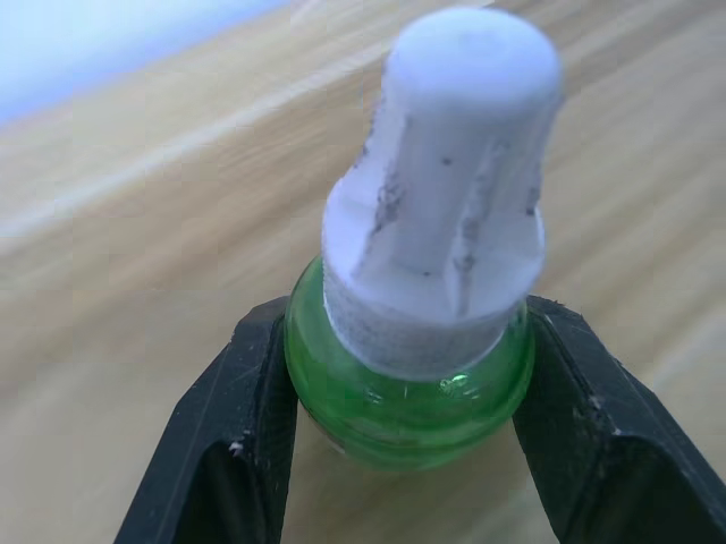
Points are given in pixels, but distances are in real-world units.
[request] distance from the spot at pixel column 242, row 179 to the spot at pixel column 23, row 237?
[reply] That's roughly 6.9 cm.
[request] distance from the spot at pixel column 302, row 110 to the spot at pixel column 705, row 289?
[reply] That's roughly 13.4 cm.
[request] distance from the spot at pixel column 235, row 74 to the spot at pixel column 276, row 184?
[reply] That's roughly 5.8 cm.
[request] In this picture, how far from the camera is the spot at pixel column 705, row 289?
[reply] The camera is 11.7 cm from the spot at pixel column 705, row 289.
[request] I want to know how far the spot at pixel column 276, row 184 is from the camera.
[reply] Approximately 14.2 cm.
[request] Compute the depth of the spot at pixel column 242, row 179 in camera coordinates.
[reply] 14.3 cm.
